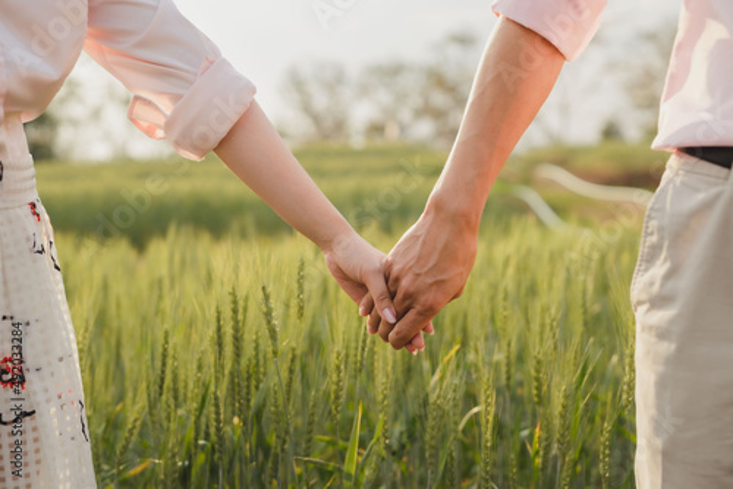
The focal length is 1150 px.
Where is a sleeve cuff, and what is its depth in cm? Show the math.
Location: (198, 110)
Edges: (145, 133), (252, 85)
Apparent size = sqrt((252 - 145)**2 + (133 - 85)**2) = 117 px
Real size ~ 13.5 cm
Depth = focal length * real size / apparent size = 1150 * 13.5 / 117 = 132.7 cm
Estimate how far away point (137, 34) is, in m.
1.28
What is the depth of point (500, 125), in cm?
139.0
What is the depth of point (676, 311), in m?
1.13
